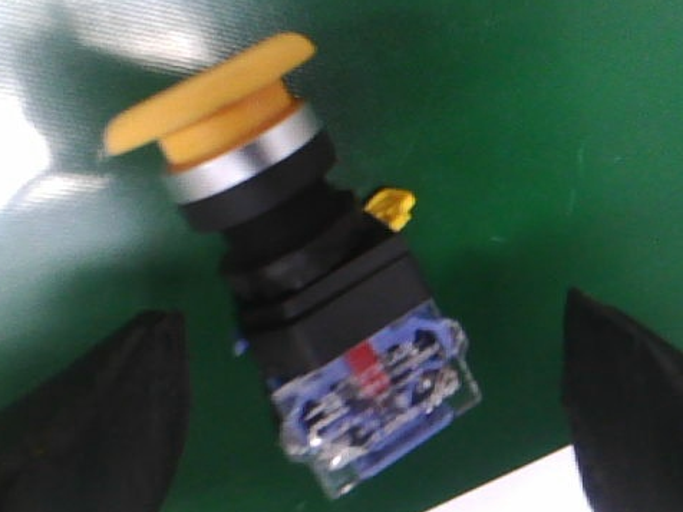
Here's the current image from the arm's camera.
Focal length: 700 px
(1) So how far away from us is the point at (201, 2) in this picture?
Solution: around 127 mm
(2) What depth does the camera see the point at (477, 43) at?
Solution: around 138 mm
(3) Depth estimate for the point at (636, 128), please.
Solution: around 149 mm
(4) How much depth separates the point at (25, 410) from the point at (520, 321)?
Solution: around 66 mm
